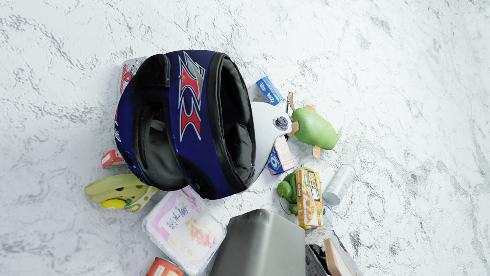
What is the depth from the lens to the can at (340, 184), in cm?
113.5
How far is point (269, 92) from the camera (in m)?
1.02
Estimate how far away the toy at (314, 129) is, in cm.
111.1
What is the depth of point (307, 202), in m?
0.97
